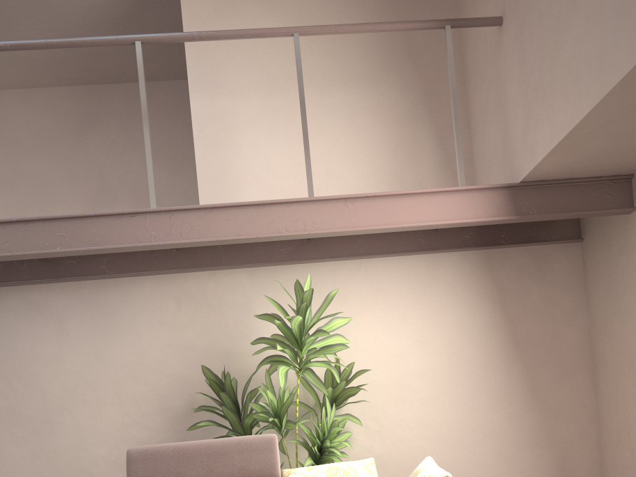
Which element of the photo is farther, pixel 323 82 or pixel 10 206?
pixel 10 206

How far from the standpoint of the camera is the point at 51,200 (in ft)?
20.6

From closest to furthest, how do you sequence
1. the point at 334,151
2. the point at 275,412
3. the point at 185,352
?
1. the point at 275,412
2. the point at 185,352
3. the point at 334,151

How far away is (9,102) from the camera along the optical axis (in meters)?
6.51

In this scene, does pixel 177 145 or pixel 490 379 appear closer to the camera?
pixel 490 379

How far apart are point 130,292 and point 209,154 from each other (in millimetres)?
1094

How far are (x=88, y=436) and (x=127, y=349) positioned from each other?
2.06ft

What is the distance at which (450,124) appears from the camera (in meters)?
4.73

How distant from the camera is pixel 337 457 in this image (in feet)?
12.0

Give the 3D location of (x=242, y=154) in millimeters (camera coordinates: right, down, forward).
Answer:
(-513, -547, 4628)

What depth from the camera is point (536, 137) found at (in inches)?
138

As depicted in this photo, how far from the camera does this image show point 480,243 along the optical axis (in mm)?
4408

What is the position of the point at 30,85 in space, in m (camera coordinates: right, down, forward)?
(-2.66, -1.35, 6.51)

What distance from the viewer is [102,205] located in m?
6.29

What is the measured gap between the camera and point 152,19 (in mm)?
5696

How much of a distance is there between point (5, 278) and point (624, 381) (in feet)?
13.2

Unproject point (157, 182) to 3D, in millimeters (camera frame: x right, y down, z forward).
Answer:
(-1512, -502, 6366)

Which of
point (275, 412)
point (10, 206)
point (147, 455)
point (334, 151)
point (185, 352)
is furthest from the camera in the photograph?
point (10, 206)

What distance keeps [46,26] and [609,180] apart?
14.6 ft

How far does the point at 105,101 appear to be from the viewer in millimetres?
6543

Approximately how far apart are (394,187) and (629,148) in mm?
1625

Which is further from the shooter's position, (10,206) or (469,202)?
(10,206)

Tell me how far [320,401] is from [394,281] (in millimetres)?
957
